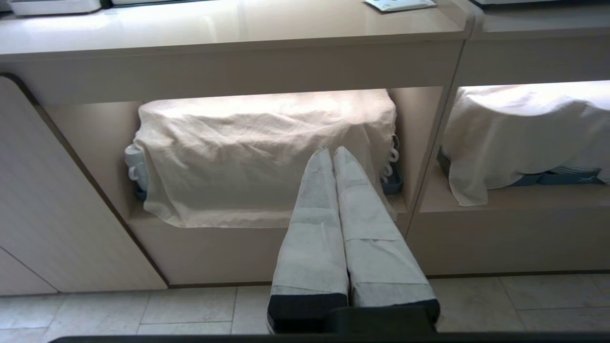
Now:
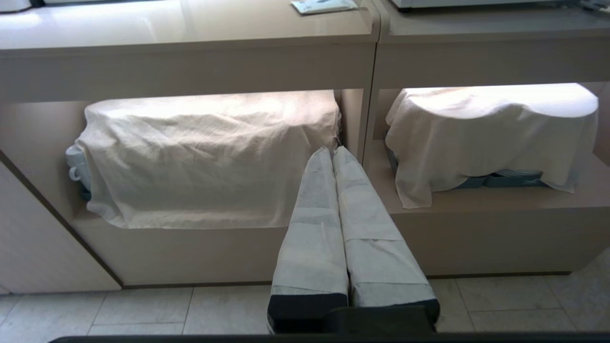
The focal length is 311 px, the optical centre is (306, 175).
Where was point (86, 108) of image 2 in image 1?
[140, 108]
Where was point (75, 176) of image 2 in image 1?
[134, 175]
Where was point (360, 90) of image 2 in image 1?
[436, 88]
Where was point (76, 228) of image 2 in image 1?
[132, 227]
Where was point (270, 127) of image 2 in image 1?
[330, 126]
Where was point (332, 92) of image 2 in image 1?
[386, 91]
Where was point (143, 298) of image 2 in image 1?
[188, 298]
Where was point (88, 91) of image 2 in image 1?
[170, 89]
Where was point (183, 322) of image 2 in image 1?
[230, 321]
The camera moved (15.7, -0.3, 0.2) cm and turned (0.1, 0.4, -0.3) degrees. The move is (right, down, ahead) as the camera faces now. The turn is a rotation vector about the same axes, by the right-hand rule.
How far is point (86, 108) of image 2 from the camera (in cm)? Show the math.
Same point in image 1: (140, 108)
Lens distortion: small
Without the rotation = (140, 108) rotated by (-0.1, -0.4, 0.3) degrees = (138, 107)
Parallax in x = 138 - 86 = 52 px
Pixels from centre = 138 - 306 = -168 px
Depth = (focal length * move right - pixels from centre * move ahead) / parallax = (311 * 15.7 - (-168) * 0.2) / 52 = (4882.7 - (-33.6)) / 52 = 4916.3 / 52 = 94.5 cm
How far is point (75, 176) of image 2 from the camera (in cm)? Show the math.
Same point in image 1: (134, 175)
Lens distortion: small
Without the rotation = (134, 175) rotated by (-0.1, -0.4, 0.3) degrees = (131, 175)
Parallax in x = 131 - 75 = 56 px
Pixels from centre = 131 - 306 = -175 px
Depth = (focal length * move right - pixels from centre * move ahead) / parallax = (311 * 15.7 - (-175) * 0.2) / 56 = (4882.7 - (-35)) / 56 = 4917.7 / 56 = 87.8 cm
